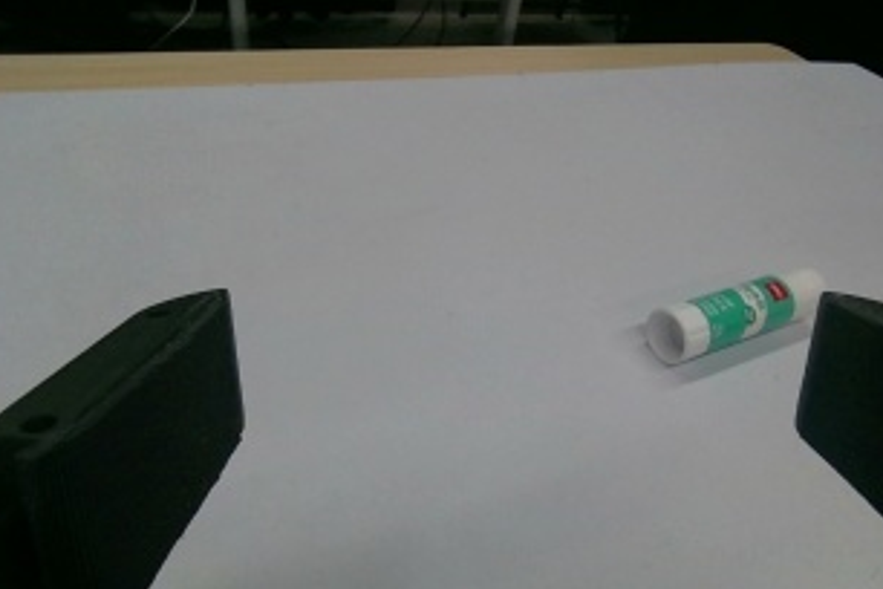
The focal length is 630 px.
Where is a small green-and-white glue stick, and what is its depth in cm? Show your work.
Pixel: (731, 313)
Edges: (727, 287), (743, 339)
Span in the image = sqrt((743 - 727)**2 + (339 - 287)**2) = 54 px
Physical span ~ 2.5 cm
Distance from the camera = focal length * physical span / span in the image = 630 * 2.5 / 54 = 29.2 cm
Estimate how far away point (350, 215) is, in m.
0.322
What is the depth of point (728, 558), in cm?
21.9
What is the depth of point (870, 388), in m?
0.087
